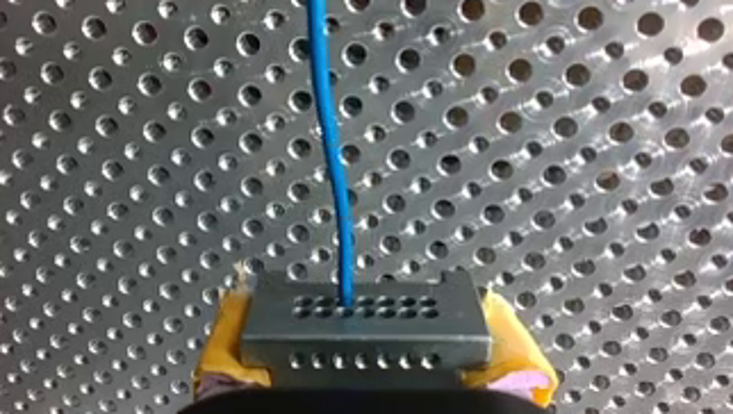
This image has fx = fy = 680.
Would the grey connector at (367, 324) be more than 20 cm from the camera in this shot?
no
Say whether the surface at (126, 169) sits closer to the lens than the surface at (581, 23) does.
no
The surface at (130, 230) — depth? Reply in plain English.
From the lens, the surface at (130, 230) is about 30.4 cm away.
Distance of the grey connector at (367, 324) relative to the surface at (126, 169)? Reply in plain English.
A string stretched from the surface at (126, 169) to the grey connector at (367, 324) would measure 20.7 cm.
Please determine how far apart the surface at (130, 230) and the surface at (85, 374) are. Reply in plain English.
The real-world distance between the surface at (130, 230) and the surface at (85, 374) is approximately 9.7 cm.
